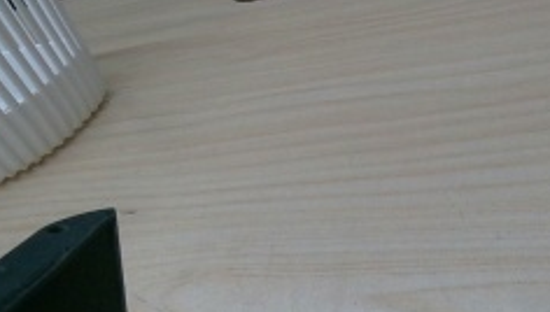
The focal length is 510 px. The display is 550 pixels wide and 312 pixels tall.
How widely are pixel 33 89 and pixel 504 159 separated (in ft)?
0.706

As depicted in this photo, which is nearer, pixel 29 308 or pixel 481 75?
pixel 29 308

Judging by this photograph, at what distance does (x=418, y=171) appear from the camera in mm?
174

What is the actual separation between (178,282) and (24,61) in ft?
0.475

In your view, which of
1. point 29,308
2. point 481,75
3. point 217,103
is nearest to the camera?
point 29,308

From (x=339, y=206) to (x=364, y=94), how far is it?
67mm

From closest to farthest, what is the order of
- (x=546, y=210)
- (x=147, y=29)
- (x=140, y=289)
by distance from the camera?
(x=546, y=210) → (x=140, y=289) → (x=147, y=29)

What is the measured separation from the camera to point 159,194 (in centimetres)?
21.5

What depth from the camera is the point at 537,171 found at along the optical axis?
155mm

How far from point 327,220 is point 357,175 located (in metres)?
0.022

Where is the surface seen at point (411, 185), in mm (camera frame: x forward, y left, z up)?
(170, -47, -10)

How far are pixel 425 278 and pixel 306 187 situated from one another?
0.200 ft

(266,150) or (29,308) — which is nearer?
(29,308)

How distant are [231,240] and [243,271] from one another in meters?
0.016

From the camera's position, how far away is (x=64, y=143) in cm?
28.2

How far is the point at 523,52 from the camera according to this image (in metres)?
0.206

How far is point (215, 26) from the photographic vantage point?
337 millimetres

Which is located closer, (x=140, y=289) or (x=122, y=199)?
(x=140, y=289)

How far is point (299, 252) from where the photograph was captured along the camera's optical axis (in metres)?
0.163

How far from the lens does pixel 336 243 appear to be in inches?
6.34

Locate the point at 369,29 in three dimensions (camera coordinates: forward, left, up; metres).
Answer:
(0.266, -0.050, 0.066)

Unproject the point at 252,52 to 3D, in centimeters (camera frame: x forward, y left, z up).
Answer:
(29.1, 1.2, 5.8)

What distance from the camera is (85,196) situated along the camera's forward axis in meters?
0.233
